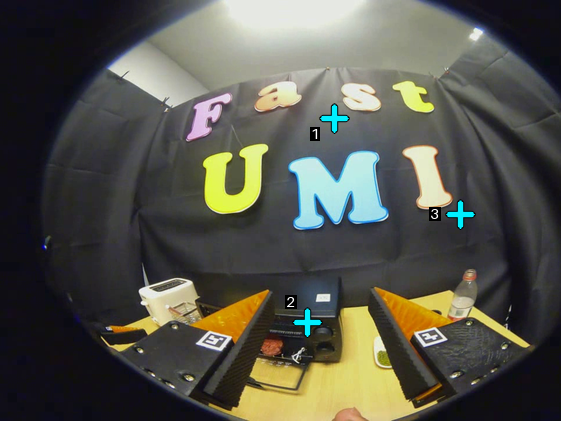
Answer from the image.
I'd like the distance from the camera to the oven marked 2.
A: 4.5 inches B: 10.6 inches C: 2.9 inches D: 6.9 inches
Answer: B
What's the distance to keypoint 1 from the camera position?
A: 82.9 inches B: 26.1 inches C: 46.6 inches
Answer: B
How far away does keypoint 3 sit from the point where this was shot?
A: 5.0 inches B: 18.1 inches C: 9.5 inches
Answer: B
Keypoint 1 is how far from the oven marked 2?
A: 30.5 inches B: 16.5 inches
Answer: A
